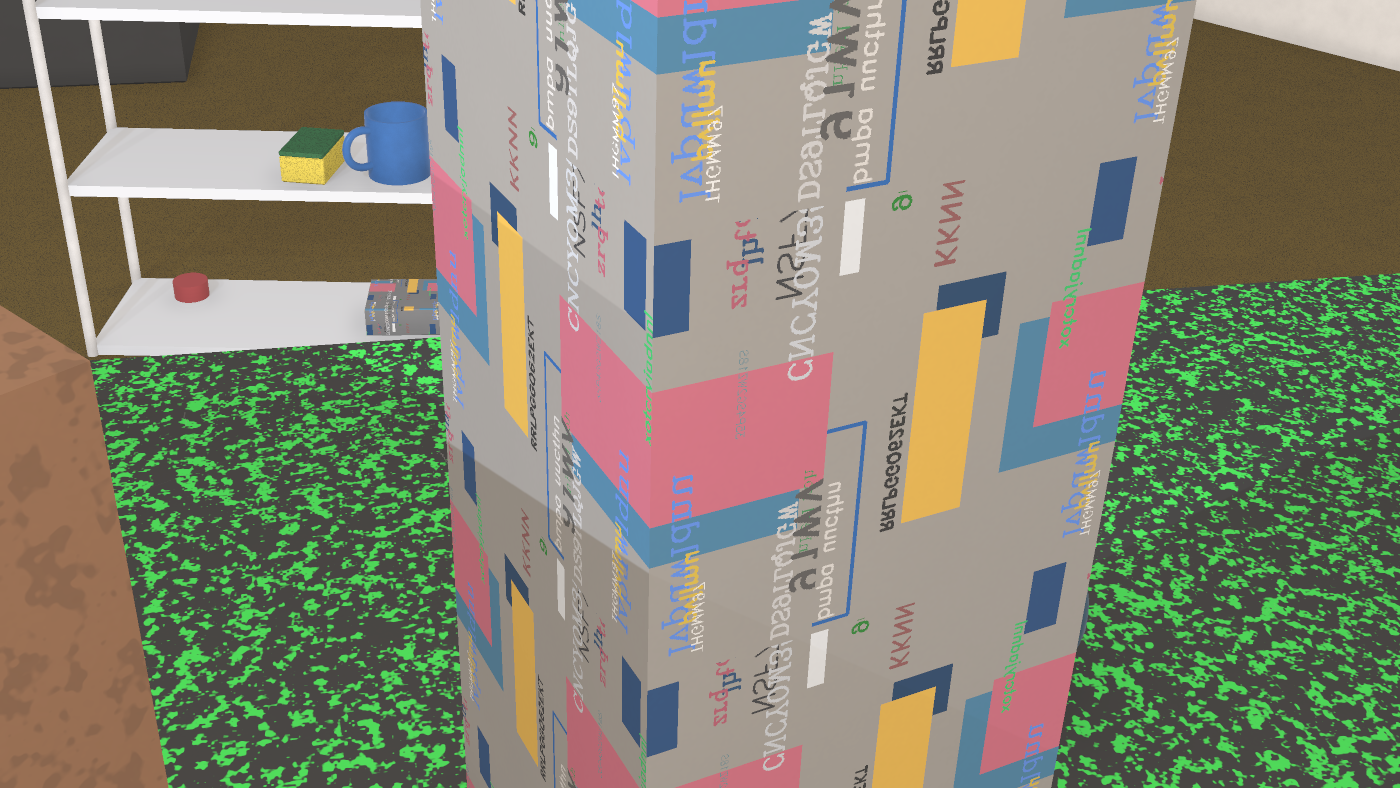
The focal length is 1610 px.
farthest of the spot at x=111, y=702 and the spot at x=1357, y=532 ... The spot at x=1357, y=532.
camera range to the spot at x=1170, y=215 ... 259.4 cm.
distance between the spot at x=1207, y=714 and the spot at x=505, y=697 ... 16.5 cm.
d(the spot at x=111, y=702, the spot at x=1170, y=215) ... 261.3 cm.
direct distance the spot at x=343, y=221–the spot at x=775, y=468 ... 238.2 cm.
which farther the spot at x=505, y=697 or the spot at x=1207, y=714 ... The spot at x=1207, y=714.
distance from camera to the spot at x=775, y=468 ... 18.5 cm.
